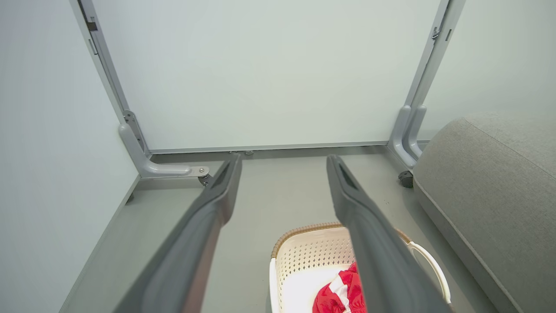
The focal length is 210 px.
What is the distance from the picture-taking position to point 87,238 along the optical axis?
43.7cm

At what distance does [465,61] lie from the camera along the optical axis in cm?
69.5

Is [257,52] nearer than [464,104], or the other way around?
[257,52]

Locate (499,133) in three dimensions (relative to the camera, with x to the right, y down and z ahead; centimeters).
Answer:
(47.8, -3.6, 43.6)

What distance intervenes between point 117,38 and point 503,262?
1.018 m

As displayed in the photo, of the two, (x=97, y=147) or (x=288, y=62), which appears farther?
(x=288, y=62)

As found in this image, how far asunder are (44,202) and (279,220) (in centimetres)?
51.9

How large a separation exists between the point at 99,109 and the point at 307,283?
0.637 meters

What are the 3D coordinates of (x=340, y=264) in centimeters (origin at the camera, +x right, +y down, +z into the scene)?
(15.3, 28.0, 51.3)

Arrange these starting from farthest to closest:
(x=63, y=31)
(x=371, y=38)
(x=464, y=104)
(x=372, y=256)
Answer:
(x=464, y=104) > (x=371, y=38) > (x=63, y=31) > (x=372, y=256)

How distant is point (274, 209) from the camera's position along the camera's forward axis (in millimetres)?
667

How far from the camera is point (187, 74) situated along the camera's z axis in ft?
2.054

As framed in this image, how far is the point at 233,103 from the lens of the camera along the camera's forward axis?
27.38 inches

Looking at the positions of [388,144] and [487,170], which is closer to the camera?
[487,170]

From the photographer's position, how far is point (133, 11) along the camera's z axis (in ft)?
1.707

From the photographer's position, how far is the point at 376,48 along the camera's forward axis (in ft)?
2.123

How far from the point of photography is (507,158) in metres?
0.399

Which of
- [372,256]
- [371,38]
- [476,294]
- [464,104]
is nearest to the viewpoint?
[372,256]

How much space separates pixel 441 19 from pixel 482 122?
0.365m

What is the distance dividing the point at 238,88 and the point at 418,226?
690 millimetres

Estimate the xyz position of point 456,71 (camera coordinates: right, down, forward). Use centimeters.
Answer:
(62.1, -27.3, 71.5)

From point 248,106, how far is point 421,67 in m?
0.597

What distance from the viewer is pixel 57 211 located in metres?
0.369
